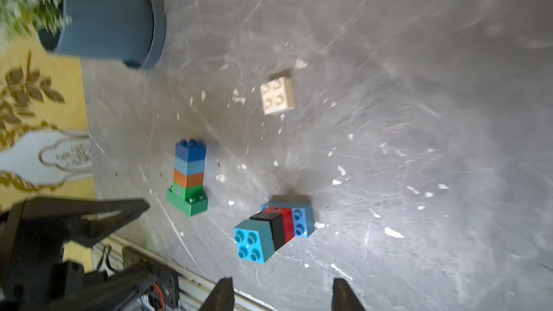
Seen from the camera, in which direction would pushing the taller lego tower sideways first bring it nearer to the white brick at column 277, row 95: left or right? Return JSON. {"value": "right"}
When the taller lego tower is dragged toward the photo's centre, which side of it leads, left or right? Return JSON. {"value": "right"}
